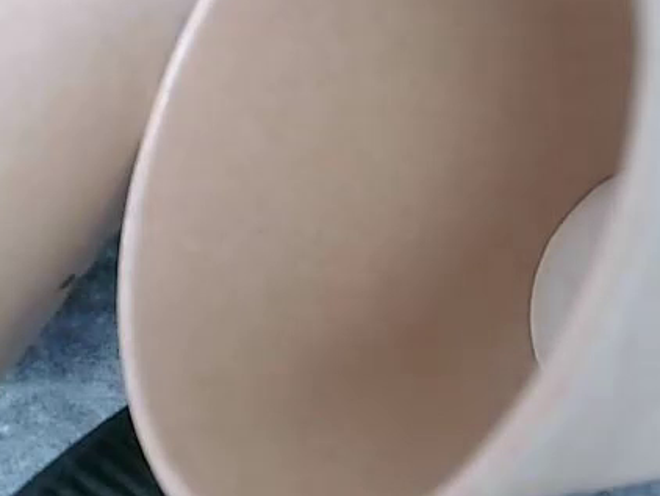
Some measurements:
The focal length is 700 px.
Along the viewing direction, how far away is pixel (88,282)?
around 14.0 centimeters
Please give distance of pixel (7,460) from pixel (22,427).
around 0.7 centimeters
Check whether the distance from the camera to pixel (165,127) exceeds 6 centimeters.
yes
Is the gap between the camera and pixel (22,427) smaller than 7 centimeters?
no
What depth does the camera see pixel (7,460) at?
around 13.2 centimeters
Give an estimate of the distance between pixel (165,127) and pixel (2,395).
around 6.8 centimeters
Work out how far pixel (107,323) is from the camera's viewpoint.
around 13.8 centimeters
